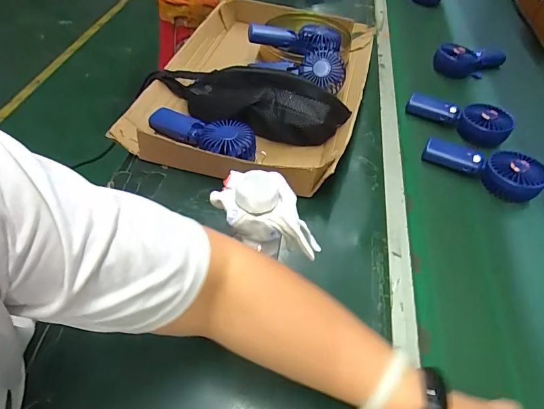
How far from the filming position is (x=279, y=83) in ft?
1.954

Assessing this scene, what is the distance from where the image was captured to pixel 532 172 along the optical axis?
597 millimetres

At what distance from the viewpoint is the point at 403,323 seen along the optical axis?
0.463 m

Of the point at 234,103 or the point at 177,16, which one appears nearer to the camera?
the point at 234,103

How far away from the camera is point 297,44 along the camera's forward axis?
0.734 metres

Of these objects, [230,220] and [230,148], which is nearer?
[230,220]

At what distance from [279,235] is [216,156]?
0.196 metres

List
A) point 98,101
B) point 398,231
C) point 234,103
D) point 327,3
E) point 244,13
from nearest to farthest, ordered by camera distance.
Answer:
point 398,231 < point 234,103 < point 244,13 < point 327,3 < point 98,101

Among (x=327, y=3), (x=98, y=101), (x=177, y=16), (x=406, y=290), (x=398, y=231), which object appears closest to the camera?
(x=406, y=290)

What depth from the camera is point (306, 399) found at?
387 mm

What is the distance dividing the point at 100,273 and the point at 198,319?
107 mm

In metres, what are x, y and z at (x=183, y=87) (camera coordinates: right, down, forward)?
(-0.155, -0.206, 0.670)

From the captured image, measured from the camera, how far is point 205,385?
0.387m

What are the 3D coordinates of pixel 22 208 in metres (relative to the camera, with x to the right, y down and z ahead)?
(-0.138, 0.002, 0.209)

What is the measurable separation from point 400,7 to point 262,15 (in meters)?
0.576

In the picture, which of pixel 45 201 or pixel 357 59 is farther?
pixel 357 59

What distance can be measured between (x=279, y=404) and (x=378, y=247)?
0.770 ft

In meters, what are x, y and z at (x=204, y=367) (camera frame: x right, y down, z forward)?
(-0.070, 0.169, 0.396)

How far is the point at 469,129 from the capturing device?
698 millimetres

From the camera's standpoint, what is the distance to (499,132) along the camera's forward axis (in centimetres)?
67.0

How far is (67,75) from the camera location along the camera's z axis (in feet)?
5.852

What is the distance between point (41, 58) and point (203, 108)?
1.722 metres

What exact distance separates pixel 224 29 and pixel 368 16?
41.8 centimetres
